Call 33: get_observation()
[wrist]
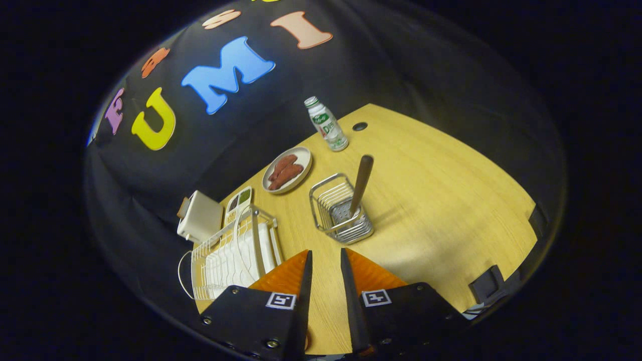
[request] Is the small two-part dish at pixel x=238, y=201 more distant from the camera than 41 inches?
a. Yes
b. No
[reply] b.
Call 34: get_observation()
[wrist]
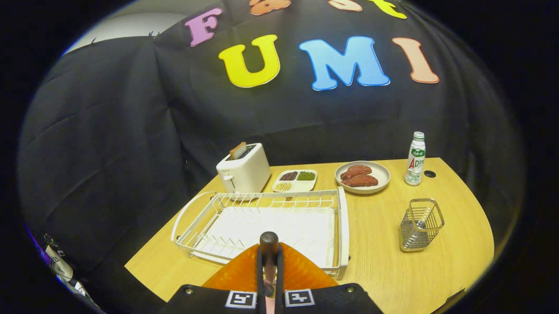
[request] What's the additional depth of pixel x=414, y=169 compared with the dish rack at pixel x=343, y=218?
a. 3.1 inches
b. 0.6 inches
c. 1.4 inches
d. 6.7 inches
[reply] d.
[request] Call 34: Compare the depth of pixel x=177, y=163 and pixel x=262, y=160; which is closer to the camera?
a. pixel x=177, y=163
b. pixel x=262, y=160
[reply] b.
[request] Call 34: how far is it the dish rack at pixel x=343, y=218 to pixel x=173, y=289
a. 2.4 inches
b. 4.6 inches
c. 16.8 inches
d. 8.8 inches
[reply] c.
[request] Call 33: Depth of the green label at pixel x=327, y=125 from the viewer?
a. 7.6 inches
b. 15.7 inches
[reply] b.
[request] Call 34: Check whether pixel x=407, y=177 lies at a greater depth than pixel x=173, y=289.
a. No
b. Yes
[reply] b.
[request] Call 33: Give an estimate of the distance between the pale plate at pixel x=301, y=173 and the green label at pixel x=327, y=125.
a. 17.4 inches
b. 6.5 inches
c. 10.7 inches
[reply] b.
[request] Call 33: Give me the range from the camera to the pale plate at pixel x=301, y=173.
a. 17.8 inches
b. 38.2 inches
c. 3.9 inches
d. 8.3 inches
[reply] a.
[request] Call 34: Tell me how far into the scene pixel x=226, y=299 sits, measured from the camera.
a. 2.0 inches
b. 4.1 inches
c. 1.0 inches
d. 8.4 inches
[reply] a.
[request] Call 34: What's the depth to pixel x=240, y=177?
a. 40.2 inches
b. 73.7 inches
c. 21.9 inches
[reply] c.
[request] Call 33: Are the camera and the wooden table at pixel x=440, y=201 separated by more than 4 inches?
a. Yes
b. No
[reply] a.
